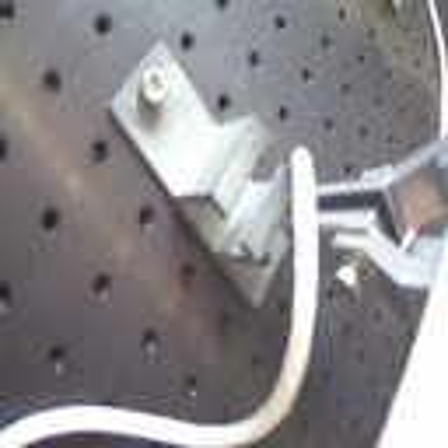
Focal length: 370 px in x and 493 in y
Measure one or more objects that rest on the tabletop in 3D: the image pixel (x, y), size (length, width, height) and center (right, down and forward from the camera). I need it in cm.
- silver metal bracket: [204, 166]; [8.6, 3.0, 2.8]; [0.1, -1.1, 13.3] cm

